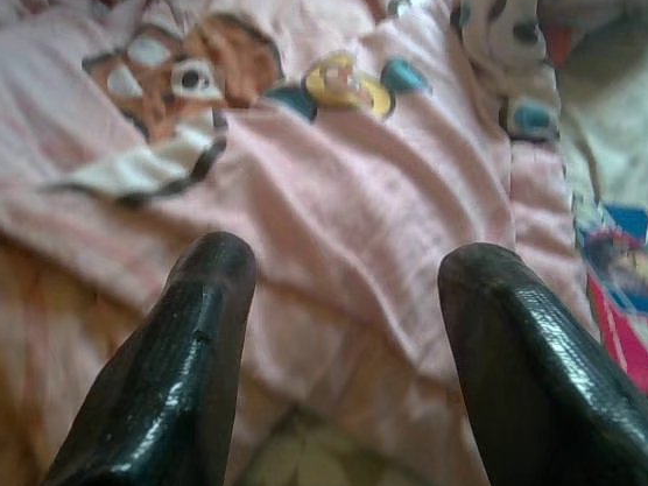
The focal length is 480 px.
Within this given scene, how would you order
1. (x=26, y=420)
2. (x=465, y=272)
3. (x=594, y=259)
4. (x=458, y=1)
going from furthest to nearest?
(x=458, y=1) > (x=594, y=259) > (x=26, y=420) > (x=465, y=272)

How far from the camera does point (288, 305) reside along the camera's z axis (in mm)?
256

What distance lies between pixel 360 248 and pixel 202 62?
277mm

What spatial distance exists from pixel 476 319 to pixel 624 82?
52.7 cm

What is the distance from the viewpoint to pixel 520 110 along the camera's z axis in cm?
38.8

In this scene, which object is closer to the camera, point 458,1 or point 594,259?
point 594,259

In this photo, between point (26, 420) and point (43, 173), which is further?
point (43, 173)

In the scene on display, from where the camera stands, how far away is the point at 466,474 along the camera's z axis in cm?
25.7

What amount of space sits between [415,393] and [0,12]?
49.3 centimetres

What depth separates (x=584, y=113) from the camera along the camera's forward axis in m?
0.450

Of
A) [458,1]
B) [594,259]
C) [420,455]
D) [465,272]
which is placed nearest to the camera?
[465,272]

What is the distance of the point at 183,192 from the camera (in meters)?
0.264

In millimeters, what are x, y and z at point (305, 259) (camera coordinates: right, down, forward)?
(-11, 9, 263)

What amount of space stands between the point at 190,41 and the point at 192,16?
1.99 inches

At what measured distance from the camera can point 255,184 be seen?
279 millimetres

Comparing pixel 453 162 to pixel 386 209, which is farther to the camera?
pixel 453 162

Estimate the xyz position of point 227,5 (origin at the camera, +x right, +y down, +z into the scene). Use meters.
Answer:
(-0.105, -0.258, 0.498)

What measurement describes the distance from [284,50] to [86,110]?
0.200m

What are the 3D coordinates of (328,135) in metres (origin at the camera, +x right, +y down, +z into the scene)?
(0.002, -0.077, 0.335)

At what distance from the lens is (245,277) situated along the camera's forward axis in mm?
95

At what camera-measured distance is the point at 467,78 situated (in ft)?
1.335

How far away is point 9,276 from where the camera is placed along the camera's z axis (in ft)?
0.737

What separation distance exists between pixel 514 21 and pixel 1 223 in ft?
1.296
